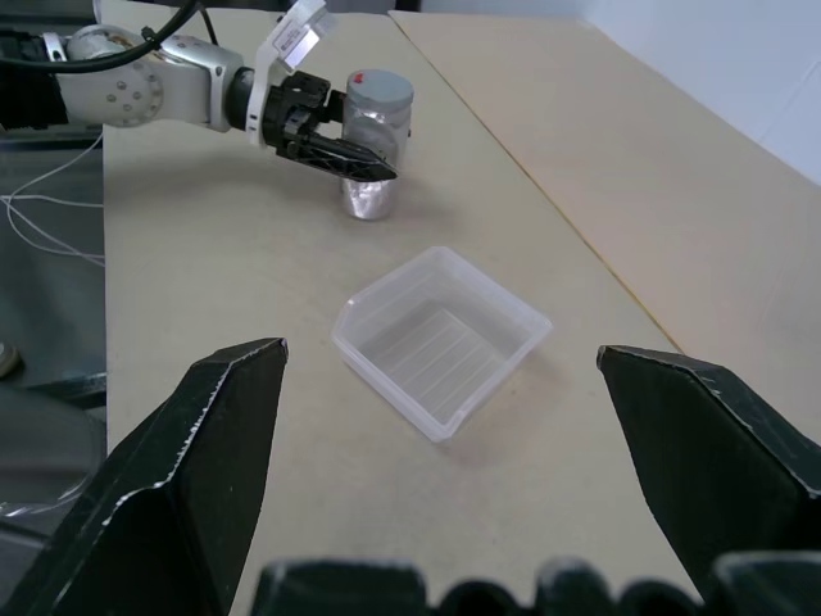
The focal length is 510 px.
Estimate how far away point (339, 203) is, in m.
0.434
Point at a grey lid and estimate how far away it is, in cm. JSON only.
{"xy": [375, 89], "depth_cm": 36.6}
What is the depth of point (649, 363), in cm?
8.5
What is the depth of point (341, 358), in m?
0.328
